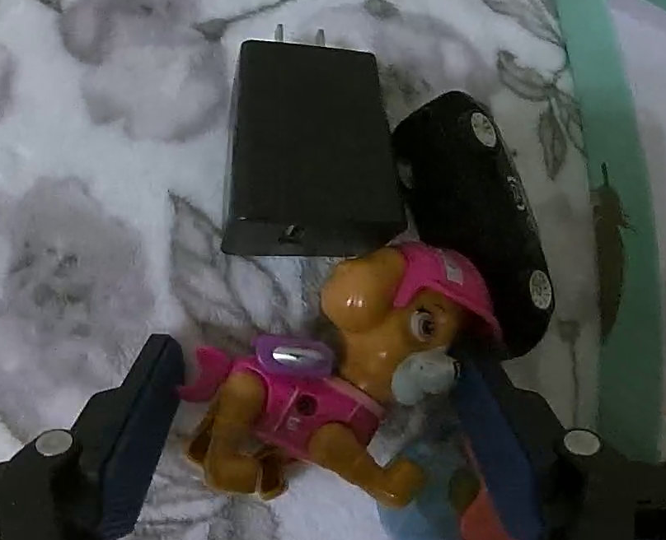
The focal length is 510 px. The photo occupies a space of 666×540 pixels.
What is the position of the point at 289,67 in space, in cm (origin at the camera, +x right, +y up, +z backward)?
(-1.1, 5.1, -11.9)

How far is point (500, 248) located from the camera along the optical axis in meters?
0.12

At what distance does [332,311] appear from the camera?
113 mm

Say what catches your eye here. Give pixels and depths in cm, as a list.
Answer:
- case (430,522): 10.9 cm
- teal-rimmed tray (612,225): 16.0 cm
- black toy car (480,209): 12.4 cm
- black charger (307,151): 11.4 cm
- puppy toy (307,407): 10.9 cm

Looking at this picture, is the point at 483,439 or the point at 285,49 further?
the point at 285,49

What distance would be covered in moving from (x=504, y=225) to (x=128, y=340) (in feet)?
0.33

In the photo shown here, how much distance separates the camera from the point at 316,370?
0.11m

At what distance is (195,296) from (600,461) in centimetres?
10.0

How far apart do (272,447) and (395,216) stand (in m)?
0.06

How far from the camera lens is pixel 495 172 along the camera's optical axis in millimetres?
123

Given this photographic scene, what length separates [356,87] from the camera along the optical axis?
0.12 metres

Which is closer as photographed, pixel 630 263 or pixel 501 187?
pixel 501 187

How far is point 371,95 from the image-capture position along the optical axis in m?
0.12

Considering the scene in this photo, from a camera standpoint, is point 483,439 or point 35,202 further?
point 35,202

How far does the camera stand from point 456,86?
0.16 m

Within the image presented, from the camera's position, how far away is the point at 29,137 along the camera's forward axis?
120 millimetres

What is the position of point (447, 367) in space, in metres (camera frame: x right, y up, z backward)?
(0.025, -0.022, -0.107)

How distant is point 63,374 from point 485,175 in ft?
0.39
